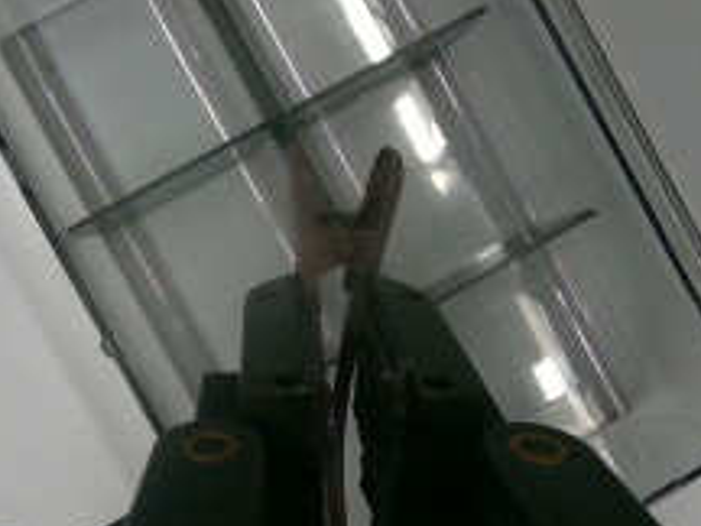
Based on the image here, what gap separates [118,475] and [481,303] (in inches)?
4.47

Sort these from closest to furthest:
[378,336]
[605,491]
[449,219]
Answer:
[605,491] < [378,336] < [449,219]

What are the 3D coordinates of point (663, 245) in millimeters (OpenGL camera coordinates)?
(72, 4, -175)

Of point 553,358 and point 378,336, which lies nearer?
point 378,336

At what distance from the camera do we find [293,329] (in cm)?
9.0

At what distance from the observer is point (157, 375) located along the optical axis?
19.0 cm

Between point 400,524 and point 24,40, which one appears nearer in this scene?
point 400,524

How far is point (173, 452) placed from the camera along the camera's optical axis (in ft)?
0.223

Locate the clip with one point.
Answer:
(345, 219)

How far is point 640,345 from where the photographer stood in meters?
0.210

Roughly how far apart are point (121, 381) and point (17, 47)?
0.315 feet

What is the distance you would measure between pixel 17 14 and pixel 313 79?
8.3cm

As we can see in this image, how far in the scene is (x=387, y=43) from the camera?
208 millimetres

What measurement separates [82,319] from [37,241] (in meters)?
0.025

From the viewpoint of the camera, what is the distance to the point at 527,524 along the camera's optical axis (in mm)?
64

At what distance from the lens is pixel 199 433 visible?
7.1 cm

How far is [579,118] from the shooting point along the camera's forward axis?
0.647ft

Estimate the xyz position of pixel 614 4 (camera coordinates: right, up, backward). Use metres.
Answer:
(0.076, 0.075, -0.222)
